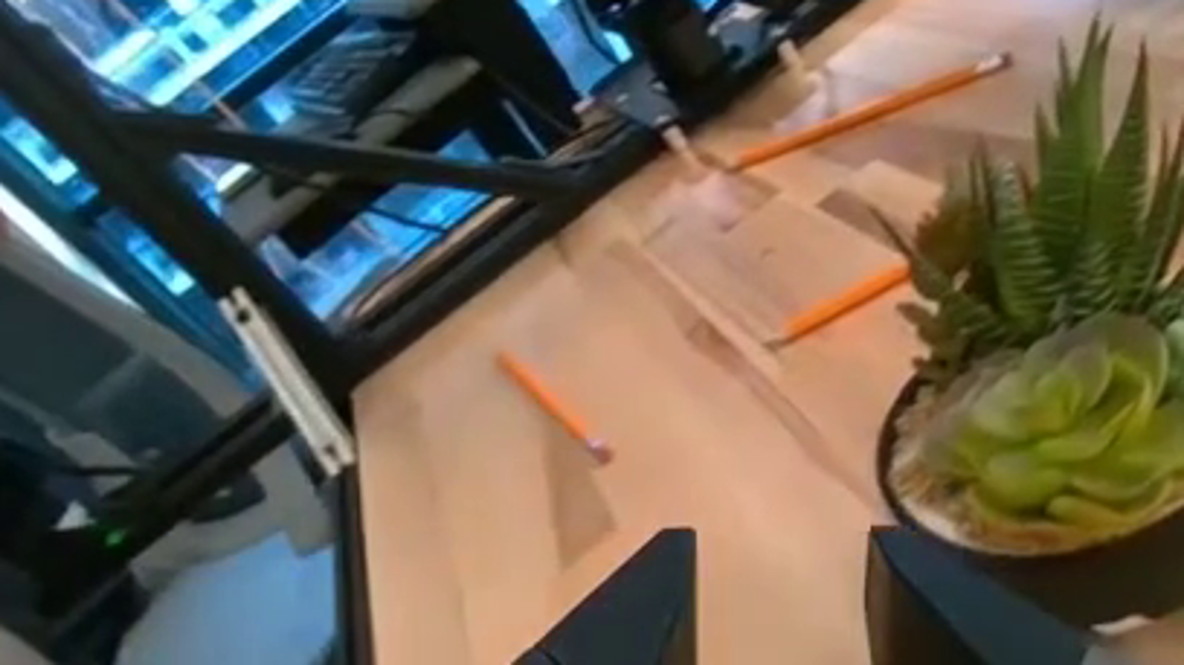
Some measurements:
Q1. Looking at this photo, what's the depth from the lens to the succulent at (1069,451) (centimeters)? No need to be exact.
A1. It's about 22 cm away.

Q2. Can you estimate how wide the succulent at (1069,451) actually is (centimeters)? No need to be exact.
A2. My estimate is 6 cm.

